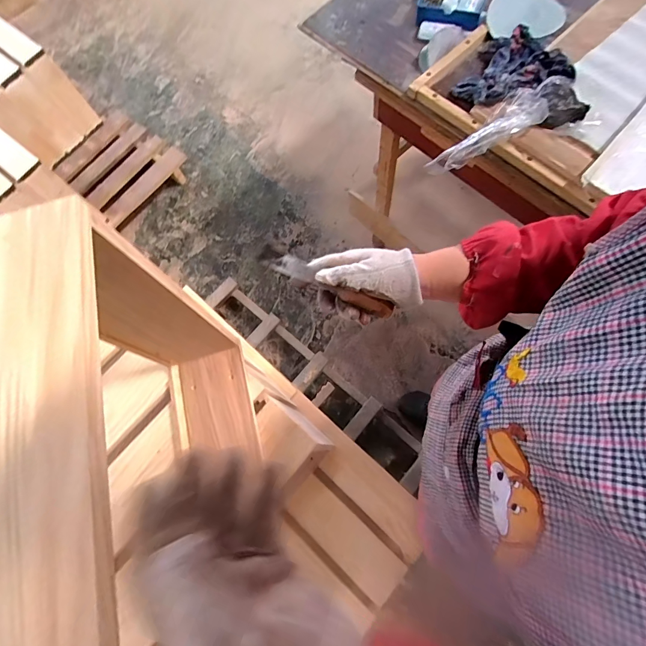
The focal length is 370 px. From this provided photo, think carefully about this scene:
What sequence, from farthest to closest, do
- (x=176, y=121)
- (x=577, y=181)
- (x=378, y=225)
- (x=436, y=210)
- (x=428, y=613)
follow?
(x=176, y=121), (x=436, y=210), (x=378, y=225), (x=428, y=613), (x=577, y=181)

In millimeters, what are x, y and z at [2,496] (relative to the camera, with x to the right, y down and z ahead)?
(-163, 88, 188)

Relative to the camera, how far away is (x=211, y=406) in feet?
1.777

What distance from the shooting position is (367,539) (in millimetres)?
797

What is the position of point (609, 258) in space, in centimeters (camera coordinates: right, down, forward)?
(18.4, -4.1, 23.6)

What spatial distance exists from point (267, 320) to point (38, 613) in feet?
3.941

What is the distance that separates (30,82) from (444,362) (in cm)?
190.1

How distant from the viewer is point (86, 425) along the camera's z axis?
196 millimetres

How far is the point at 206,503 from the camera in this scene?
212mm

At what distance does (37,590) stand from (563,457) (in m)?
0.292

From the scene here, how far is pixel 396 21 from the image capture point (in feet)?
2.708

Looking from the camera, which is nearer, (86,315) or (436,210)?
(86,315)

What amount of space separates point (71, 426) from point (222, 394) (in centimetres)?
35.6

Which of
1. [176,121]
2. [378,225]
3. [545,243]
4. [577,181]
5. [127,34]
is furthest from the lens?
[127,34]

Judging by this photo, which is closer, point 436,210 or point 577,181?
point 577,181

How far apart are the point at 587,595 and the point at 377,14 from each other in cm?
106.6

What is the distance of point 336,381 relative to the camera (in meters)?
1.280

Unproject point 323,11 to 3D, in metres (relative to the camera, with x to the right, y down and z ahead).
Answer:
(0.001, -0.733, 0.863)

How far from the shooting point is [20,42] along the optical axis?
1386 mm

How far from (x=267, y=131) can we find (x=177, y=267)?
2.687ft

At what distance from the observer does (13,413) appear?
0.201 metres

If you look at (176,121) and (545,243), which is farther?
(176,121)

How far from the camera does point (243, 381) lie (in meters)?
0.554
